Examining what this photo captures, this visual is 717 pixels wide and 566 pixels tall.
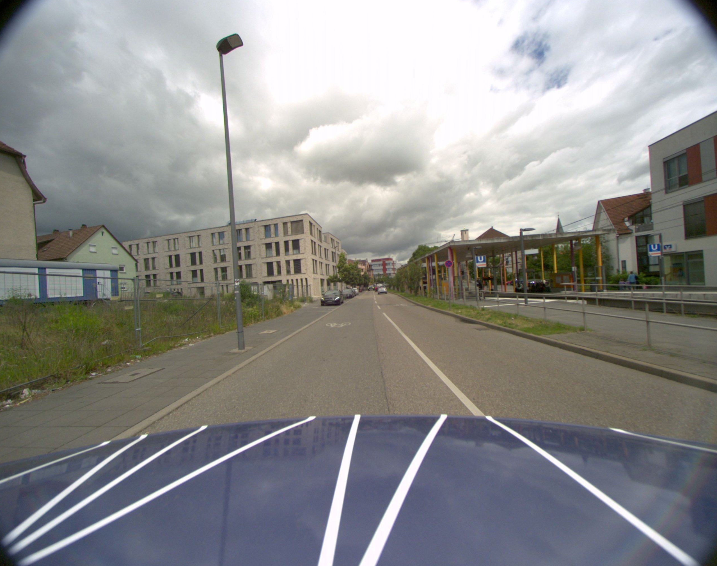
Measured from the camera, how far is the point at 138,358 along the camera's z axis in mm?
6236

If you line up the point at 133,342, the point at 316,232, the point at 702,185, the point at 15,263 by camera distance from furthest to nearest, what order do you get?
the point at 316,232, the point at 702,185, the point at 15,263, the point at 133,342

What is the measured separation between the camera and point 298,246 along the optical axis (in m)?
44.3

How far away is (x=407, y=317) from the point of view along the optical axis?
14.0 meters

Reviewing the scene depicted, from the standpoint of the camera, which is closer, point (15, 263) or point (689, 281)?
point (15, 263)

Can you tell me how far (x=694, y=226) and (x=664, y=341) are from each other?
23.9 m

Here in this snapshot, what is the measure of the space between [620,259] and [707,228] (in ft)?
65.1

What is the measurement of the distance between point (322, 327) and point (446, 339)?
5.49 meters

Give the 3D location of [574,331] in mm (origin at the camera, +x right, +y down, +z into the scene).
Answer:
(6267, 1423, 7420)

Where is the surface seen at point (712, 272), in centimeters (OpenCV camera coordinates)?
(2564, -73, 1855)

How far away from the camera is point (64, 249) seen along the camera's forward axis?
32.5 m

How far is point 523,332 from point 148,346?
35.4 ft

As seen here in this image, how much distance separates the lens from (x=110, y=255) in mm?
34968

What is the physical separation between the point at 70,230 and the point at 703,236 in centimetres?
6605

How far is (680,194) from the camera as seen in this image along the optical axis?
20.3 m

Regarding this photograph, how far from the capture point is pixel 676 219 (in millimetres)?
20648

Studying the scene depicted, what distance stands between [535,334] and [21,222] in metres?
27.8

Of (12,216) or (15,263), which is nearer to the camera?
(15,263)

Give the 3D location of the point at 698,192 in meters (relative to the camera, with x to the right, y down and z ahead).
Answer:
(25.25, -6.74, 19.15)

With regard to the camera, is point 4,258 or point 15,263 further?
point 4,258

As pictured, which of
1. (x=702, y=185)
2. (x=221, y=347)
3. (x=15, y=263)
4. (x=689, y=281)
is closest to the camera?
(x=221, y=347)

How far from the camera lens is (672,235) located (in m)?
21.0

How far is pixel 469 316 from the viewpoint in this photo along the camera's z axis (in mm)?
12371
